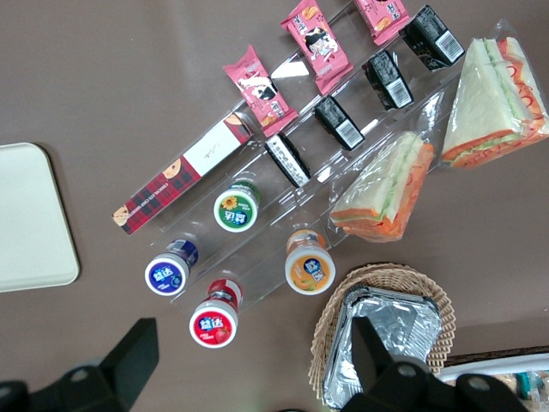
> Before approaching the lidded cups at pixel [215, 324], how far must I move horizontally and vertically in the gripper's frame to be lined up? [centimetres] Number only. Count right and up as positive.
-6.4, -11.2
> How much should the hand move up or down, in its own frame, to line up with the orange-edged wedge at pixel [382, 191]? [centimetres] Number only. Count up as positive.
4.5
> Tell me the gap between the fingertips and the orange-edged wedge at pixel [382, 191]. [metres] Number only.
0.224
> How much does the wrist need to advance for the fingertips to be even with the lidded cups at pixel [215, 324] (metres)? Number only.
0.213
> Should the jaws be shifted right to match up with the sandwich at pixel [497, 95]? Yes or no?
Yes.
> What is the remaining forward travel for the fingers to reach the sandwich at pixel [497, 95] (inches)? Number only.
7.4
